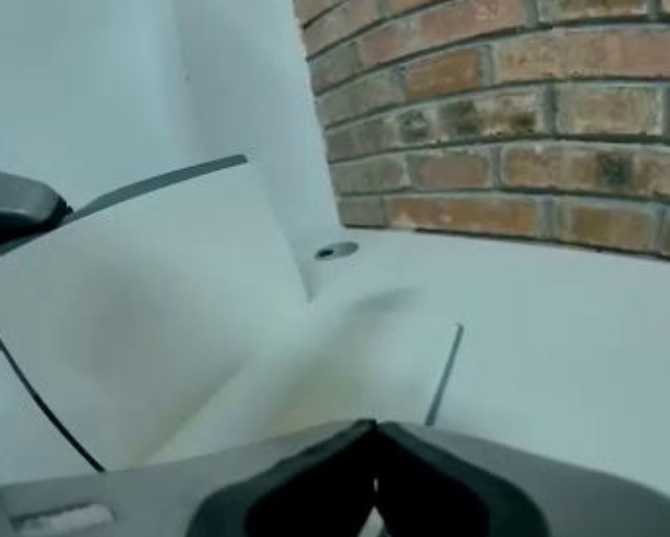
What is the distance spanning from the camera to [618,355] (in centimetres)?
14.2

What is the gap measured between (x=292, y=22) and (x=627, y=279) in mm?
598

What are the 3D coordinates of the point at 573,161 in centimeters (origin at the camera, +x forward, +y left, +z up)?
(24.5, -24.6, 11.5)

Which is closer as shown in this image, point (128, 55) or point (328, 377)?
point (328, 377)

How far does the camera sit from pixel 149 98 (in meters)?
0.40

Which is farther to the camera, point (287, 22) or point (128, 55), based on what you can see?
point (287, 22)

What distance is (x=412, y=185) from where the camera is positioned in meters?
0.41

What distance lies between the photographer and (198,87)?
377 millimetres

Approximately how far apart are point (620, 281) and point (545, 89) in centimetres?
20.8

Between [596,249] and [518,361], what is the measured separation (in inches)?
8.14

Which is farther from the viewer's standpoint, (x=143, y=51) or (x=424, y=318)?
(x=143, y=51)

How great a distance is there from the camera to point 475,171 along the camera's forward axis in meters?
0.33

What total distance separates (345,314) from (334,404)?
4.22 inches

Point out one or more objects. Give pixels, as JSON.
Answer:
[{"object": "raised page", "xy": [130, 310]}]

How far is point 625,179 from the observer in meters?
0.21

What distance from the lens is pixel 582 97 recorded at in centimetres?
21.2

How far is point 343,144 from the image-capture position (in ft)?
1.54

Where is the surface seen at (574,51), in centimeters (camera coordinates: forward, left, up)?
(19.8, -22.7, 21.6)
